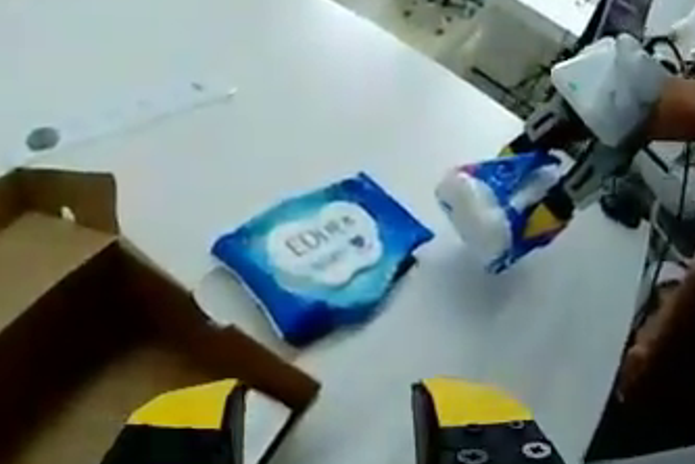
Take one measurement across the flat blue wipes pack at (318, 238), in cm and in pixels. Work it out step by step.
Physical size: about 12.5 cm
Opposite edges: (284, 198), (376, 307)
Size in the image = sqrt((376 - 284)^2 + (307 - 198)^2) = 143 px
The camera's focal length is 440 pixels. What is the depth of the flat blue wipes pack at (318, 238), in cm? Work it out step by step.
Depth = focal length * physical size / size in the image = 440 * 12.5 / 143 = 38.5 cm
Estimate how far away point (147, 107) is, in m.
0.486
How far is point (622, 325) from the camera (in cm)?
44.1
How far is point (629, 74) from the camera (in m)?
0.249
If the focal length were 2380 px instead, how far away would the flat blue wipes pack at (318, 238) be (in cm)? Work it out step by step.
Depth = focal length * physical size / size in the image = 2380 * 12.5 / 143 = 208.0 cm
